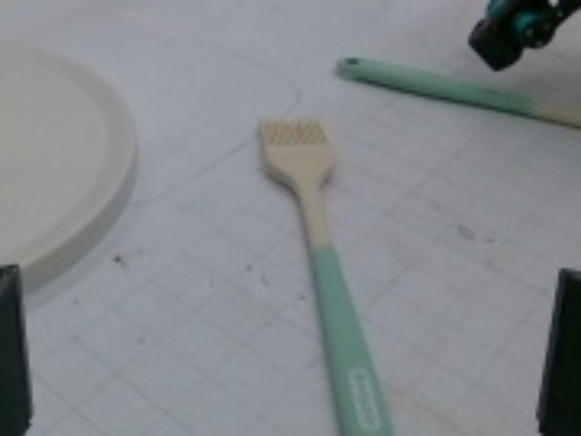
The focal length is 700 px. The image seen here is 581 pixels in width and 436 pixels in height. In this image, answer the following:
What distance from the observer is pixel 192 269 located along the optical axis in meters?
0.273

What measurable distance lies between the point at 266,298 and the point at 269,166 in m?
0.078

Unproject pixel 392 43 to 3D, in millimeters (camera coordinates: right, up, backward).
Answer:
(60, 104, -437)

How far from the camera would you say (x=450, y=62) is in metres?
0.423

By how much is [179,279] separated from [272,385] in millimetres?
60

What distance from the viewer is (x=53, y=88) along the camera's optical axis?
1.148 feet

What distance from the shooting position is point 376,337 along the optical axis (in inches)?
10.09

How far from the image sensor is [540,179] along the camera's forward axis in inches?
13.43

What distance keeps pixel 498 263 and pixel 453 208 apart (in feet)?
0.118

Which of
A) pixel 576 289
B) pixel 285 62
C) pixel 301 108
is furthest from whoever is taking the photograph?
pixel 285 62

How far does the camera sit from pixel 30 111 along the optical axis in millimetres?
331

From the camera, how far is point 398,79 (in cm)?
38.9

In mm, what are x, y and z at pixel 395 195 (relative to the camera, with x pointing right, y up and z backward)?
(46, 10, -321)

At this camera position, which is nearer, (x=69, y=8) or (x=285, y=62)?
(x=285, y=62)

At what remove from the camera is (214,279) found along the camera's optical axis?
0.887 feet

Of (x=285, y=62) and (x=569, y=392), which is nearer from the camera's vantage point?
(x=569, y=392)

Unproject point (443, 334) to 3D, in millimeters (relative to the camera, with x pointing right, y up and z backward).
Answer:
(55, -43, -260)

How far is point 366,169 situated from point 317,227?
0.057 meters

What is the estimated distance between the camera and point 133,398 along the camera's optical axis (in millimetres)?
224

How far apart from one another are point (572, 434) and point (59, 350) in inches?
7.19

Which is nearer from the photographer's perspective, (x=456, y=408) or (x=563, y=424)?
(x=563, y=424)

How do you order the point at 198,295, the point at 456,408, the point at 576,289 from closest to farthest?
the point at 576,289 → the point at 456,408 → the point at 198,295

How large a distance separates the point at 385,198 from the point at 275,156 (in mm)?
53
